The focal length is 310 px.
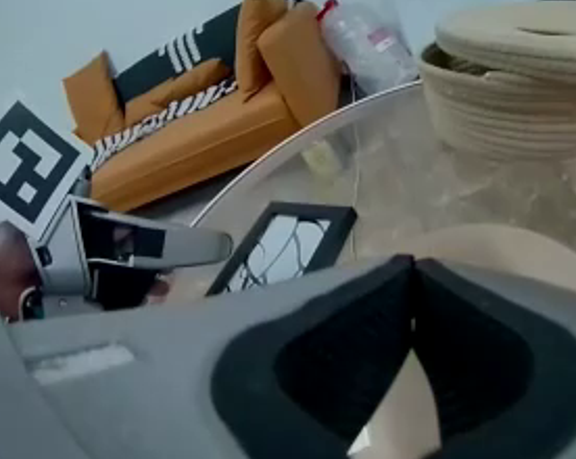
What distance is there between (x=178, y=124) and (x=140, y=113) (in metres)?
0.504

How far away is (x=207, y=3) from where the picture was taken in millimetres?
1416

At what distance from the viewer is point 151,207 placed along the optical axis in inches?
69.62

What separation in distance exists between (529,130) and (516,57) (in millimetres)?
63

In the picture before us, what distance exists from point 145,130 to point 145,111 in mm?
235

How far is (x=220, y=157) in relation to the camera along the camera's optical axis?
1.229 m

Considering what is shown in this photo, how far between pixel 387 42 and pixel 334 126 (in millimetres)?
955

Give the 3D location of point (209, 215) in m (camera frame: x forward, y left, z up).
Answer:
(0.482, 0.110, 0.016)

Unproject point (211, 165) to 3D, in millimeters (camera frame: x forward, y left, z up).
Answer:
(1268, 298, 230)

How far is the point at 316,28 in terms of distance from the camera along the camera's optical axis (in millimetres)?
1195

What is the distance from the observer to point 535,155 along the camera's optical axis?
0.634 ft

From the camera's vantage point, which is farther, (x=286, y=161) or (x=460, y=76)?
(x=286, y=161)

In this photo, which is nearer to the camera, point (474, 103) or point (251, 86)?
point (474, 103)

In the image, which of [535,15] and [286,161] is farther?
[286,161]

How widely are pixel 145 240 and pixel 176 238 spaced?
2.3 cm

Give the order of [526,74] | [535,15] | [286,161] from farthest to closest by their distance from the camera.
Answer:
[286,161] > [535,15] > [526,74]

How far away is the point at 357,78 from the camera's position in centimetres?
127.6

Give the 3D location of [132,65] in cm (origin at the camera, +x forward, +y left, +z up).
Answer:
(175.9, 98.4, 86.6)

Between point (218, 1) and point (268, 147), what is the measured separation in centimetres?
92.0

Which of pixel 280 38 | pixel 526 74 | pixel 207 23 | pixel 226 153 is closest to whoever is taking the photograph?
pixel 526 74

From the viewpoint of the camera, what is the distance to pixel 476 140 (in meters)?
0.225

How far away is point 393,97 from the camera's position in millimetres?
420

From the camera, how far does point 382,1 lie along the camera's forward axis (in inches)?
47.43
